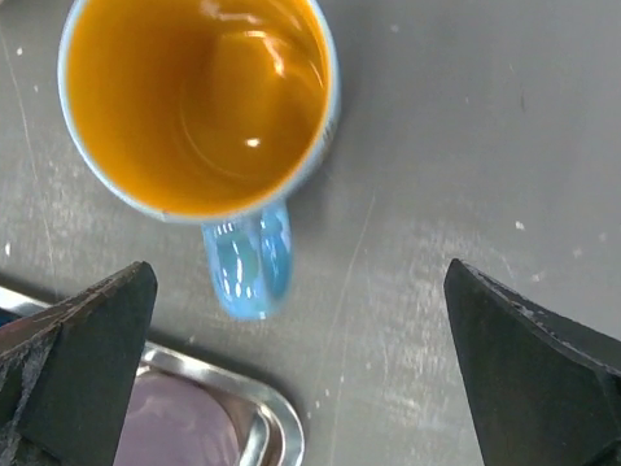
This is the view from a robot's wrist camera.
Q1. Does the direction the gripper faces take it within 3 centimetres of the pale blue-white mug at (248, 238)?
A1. Yes.

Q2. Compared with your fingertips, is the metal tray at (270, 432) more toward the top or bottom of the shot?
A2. Bottom.

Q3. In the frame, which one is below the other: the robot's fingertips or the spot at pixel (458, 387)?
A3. The spot at pixel (458, 387).

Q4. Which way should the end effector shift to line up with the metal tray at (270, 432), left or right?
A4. Left.

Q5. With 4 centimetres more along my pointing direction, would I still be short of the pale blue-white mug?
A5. No.

